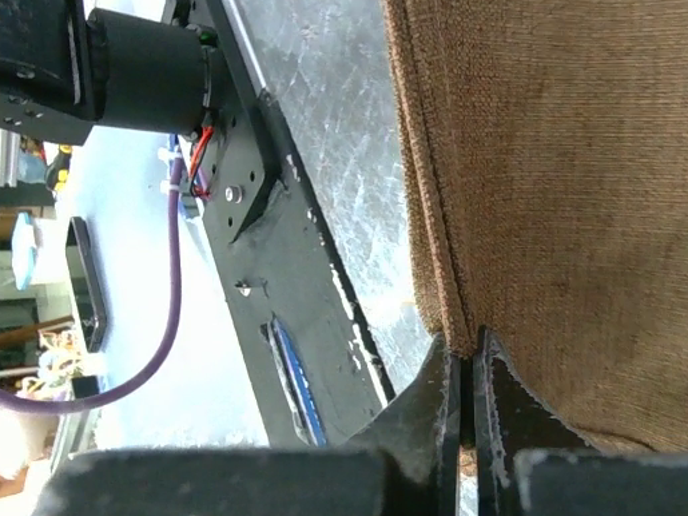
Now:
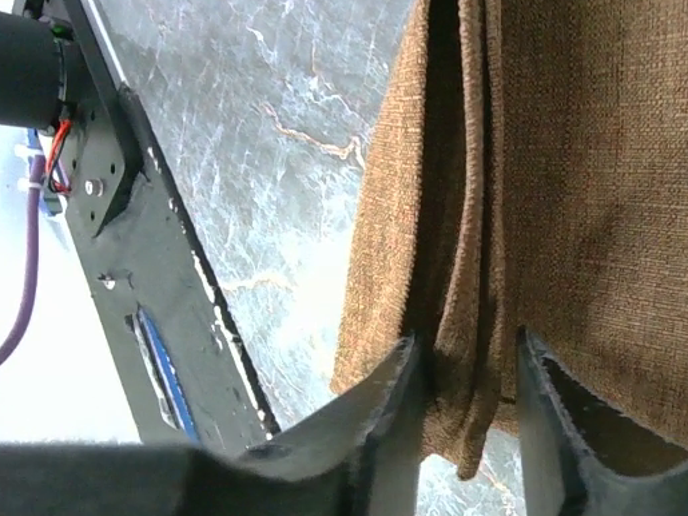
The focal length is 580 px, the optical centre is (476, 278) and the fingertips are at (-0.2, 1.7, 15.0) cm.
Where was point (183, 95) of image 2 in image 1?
[326, 102]
